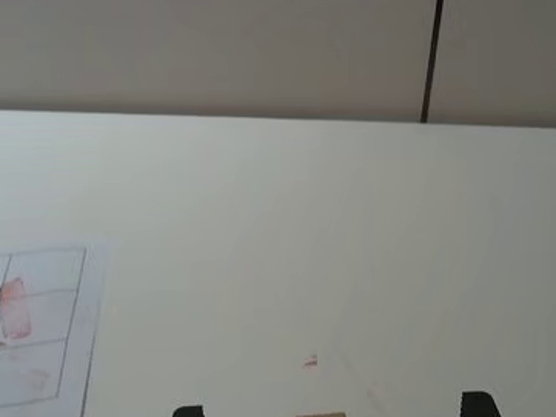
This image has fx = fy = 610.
| point <245, 314> depth estimate (mm) | 302 |
| distance from camera to point <549, 159> (mm) | 383 |
| depth to point <217, 377> (mm) | 276 |
| point <524, 306> observed depth (mm) | 299 |
| dist point <26, 316> to point <368, 70> (mm) | 256 |
| point <549, 159> → point <302, 83> length (mm) | 169 |
